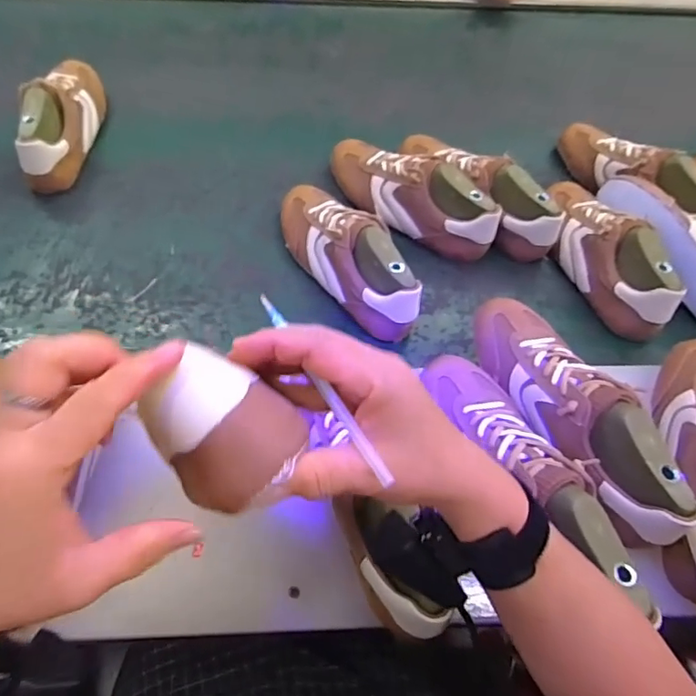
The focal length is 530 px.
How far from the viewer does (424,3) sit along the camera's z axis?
3.608ft

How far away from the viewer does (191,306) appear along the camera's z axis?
634mm

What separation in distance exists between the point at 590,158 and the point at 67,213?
30.38 inches

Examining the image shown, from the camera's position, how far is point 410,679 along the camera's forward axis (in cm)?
53.9

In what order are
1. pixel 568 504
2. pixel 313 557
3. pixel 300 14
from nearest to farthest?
pixel 568 504, pixel 313 557, pixel 300 14

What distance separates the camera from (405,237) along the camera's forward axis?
772 millimetres

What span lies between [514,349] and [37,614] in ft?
1.492

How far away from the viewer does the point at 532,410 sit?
1.678 feet

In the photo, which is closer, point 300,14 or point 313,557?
point 313,557

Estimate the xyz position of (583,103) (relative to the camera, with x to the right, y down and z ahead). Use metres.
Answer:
(0.420, -0.440, 1.015)

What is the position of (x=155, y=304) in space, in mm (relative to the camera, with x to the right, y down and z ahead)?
(-238, -53, 628)

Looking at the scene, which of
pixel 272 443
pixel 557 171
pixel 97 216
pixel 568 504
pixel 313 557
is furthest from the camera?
pixel 557 171

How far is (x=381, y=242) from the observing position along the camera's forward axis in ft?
2.004

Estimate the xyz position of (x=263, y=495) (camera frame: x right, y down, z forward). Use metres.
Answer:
(-0.040, 0.069, 0.241)

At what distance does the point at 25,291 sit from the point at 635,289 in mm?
739

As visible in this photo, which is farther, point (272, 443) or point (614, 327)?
point (614, 327)

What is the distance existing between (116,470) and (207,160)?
523mm

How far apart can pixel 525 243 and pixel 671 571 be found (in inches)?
17.18

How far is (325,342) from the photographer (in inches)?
10.15

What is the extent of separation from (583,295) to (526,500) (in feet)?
1.667

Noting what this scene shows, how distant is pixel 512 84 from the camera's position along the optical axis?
3.482ft

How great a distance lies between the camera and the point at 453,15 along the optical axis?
1.101 m

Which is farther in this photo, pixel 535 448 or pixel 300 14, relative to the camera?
pixel 300 14
